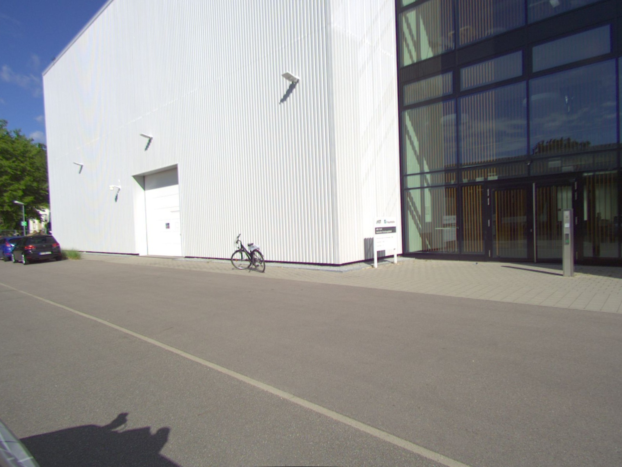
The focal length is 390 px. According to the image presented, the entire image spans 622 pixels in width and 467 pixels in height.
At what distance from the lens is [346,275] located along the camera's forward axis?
10489mm

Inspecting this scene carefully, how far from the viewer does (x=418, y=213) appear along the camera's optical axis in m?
15.6

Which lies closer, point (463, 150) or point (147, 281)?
point (147, 281)

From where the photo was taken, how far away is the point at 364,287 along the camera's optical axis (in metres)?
8.47

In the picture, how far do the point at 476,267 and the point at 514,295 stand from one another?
4.22 m

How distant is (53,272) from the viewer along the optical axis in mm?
15967

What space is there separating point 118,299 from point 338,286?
5.07 metres

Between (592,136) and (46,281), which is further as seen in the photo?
(46,281)

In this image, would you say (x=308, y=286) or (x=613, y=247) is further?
(x=613, y=247)

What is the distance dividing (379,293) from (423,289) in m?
0.92

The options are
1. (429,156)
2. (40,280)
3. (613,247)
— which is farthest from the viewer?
(429,156)

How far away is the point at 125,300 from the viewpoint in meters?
8.53

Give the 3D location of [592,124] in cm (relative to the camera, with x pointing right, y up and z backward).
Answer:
(764, 288, -1071)

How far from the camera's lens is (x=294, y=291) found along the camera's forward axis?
839cm

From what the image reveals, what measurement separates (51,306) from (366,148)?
32.1ft

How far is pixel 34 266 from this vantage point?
19426 millimetres

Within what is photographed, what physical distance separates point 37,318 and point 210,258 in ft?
31.4

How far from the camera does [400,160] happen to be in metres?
14.5

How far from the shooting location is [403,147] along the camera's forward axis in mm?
14812

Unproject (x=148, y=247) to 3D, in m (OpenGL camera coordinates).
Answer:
(-9.21, -0.76, -21.74)

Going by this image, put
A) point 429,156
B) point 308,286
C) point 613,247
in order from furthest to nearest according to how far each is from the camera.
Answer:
point 429,156 → point 613,247 → point 308,286

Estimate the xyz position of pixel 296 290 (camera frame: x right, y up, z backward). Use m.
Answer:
(-0.31, -1.22, -8.52)

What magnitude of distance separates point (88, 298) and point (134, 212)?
44.0ft
